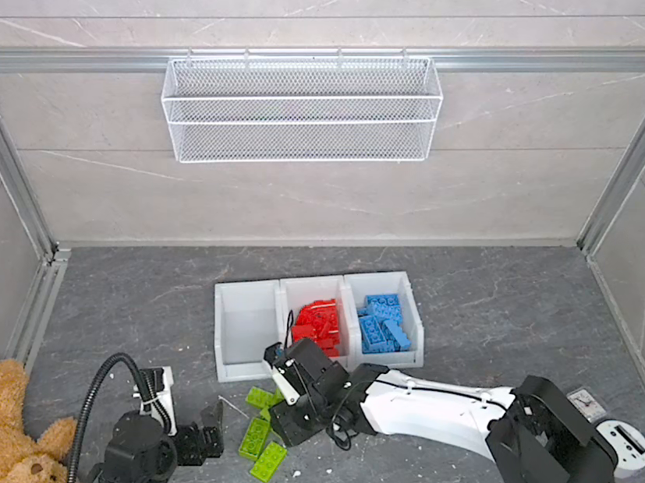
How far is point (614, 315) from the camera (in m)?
1.177
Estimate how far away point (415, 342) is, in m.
1.015
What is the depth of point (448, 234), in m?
1.260
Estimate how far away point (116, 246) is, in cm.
124.0
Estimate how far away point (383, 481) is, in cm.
90.1
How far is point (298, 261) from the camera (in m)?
1.206
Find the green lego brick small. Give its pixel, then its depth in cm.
(267, 468), 90.8 cm
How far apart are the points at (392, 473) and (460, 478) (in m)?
0.108
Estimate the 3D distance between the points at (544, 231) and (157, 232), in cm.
85.8
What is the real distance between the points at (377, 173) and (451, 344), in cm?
36.3
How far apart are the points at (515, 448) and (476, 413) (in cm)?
6.2
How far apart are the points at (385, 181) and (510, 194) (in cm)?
26.7
